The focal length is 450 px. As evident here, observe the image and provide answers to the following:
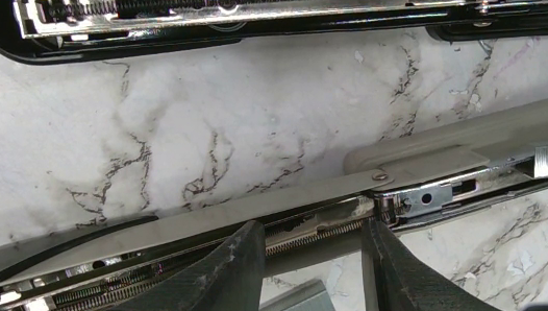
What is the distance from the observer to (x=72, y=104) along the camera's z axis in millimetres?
155

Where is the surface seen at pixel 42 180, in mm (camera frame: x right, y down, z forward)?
(-76, 8, 160)

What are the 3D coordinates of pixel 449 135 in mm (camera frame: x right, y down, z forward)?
(72, -8, 176)

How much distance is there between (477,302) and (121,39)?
109 millimetres

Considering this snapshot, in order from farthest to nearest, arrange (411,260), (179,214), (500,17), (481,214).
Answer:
(481,214) > (179,214) > (500,17) > (411,260)

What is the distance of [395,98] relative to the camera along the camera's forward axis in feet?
0.568

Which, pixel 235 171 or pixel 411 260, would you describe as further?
pixel 235 171

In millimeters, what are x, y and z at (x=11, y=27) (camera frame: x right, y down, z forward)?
(-64, -32, 123)

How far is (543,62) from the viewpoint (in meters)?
0.179

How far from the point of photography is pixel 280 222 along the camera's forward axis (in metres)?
0.153

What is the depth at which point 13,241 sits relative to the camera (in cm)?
16.5

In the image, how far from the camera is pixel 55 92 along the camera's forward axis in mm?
153

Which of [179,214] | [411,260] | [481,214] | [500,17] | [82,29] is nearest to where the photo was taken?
[411,260]

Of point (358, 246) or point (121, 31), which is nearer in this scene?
point (121, 31)

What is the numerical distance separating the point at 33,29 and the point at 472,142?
0.502 feet

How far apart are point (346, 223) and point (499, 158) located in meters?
0.065

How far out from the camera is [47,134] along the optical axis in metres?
0.157

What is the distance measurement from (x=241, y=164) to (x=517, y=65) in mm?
121

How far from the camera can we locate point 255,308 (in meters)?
0.127

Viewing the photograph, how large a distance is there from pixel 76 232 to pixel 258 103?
0.078 m

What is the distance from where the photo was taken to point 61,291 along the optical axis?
139 mm

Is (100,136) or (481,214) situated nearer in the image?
(100,136)

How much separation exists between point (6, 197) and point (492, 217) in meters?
0.193
